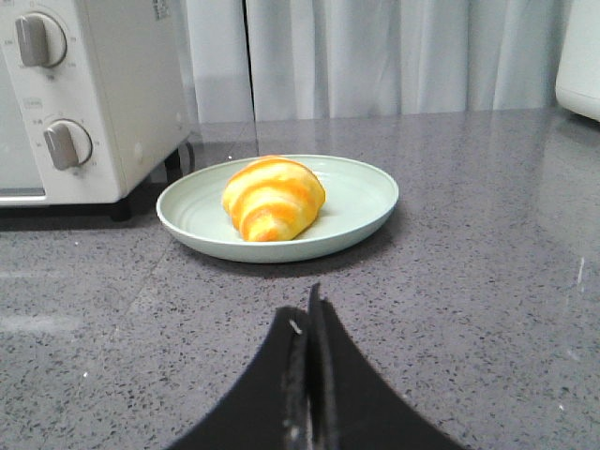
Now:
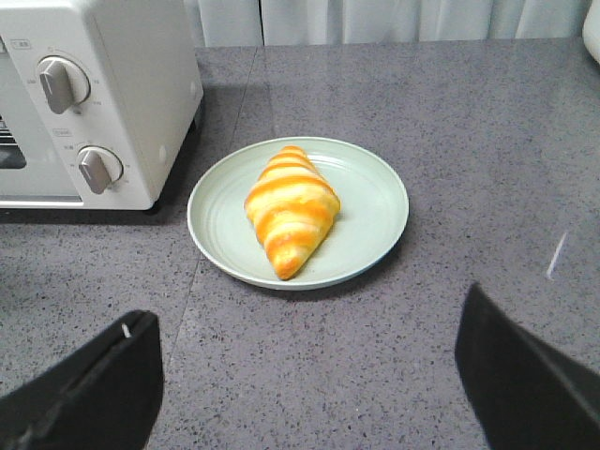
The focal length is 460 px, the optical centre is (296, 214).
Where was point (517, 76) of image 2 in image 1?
[499, 129]
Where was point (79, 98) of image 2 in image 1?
[53, 58]
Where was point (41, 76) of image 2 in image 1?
[17, 22]
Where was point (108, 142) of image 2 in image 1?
[78, 114]
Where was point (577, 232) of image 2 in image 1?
[587, 219]
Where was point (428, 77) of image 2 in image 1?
[413, 132]
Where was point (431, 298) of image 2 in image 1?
[432, 271]
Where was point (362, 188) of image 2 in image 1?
[349, 193]
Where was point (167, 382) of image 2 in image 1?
[106, 349]
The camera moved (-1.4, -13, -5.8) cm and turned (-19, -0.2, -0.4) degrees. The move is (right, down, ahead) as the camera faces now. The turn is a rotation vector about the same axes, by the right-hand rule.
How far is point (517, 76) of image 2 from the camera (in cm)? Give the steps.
Same point in image 1: (499, 129)
Lens distortion: small
Without the rotation = (499, 129) rotated by (19, 0.2, 0.4) degrees = (529, -45)
Parallax in y = -45 - 76 = -121 px
Pixels from centre = -45 - 214 = -259 px
Depth = (focal length * move down - pixels from centre * move ahead) / parallax = (460 * (-13) - (-259) * (-5.8)) / (-121) = (-5980 - 1502.2) / (-121) = -7482.2 / (-121) = 61.8 cm
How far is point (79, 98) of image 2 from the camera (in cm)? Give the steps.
Same point in image 1: (53, 58)
Lens distortion: small
Without the rotation = (53, 58) rotated by (19, 0.2, 0.4) degrees = (9, -144)
Parallax in y = -144 - 98 = -242 px
Pixels from centre = -144 - 214 = -358 px
Depth = (focal length * move down - pixels from centre * move ahead) / parallax = (460 * (-13) - (-358) * (-5.8)) / (-242) = (-5980 - 2076.4) / (-242) = -8056.4 / (-242) = 33.3 cm
